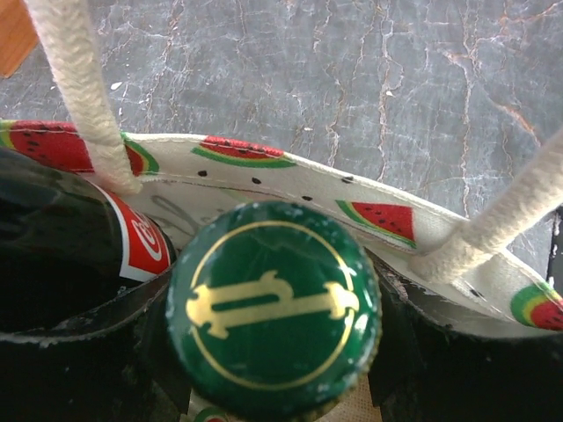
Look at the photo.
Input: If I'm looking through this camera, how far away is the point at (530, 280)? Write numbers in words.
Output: Nine centimetres
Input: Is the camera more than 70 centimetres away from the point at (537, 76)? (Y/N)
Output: N
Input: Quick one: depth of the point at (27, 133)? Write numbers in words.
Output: Ten centimetres
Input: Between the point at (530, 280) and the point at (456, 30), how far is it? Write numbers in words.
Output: Thirty-one centimetres
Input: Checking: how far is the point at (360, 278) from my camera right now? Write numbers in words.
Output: Nine centimetres
